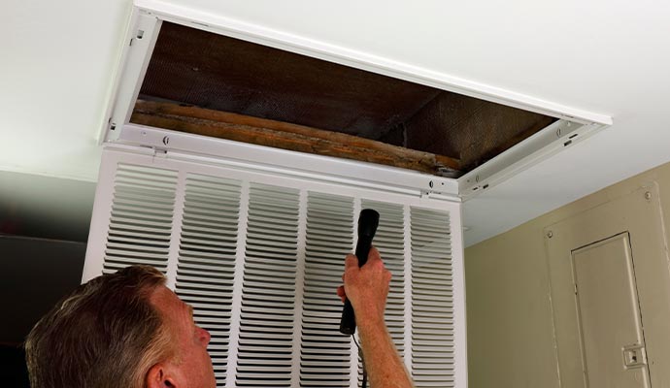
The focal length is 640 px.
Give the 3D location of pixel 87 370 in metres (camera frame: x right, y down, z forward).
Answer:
(-0.36, 0.26, 0.94)

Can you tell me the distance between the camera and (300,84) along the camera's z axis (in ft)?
4.48

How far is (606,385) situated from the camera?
146 centimetres

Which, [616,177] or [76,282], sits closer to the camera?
[616,177]

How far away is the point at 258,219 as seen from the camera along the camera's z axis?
4.26ft

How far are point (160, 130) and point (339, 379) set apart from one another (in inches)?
24.0

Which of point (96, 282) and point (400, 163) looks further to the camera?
point (400, 163)

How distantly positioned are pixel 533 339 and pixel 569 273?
0.22 metres

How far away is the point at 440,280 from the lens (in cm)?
144

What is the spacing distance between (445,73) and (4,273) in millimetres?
1724

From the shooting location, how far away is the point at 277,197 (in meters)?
1.33

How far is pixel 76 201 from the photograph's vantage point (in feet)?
5.41

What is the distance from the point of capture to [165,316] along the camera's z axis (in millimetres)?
1016

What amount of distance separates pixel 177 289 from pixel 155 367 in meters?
0.26

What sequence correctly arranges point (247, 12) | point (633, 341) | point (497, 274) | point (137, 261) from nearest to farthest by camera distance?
1. point (247, 12)
2. point (137, 261)
3. point (633, 341)
4. point (497, 274)

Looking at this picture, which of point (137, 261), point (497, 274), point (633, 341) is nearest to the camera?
point (137, 261)

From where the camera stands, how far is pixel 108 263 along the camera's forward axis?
3.86 feet

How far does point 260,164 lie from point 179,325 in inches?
16.3

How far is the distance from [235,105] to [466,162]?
0.55m

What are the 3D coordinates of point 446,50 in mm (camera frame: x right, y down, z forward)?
(174, -224, 1008)

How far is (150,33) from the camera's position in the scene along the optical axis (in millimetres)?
943

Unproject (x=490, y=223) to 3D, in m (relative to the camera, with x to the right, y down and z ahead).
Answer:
(0.44, 0.08, 1.81)

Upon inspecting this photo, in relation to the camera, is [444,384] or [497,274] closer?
[444,384]
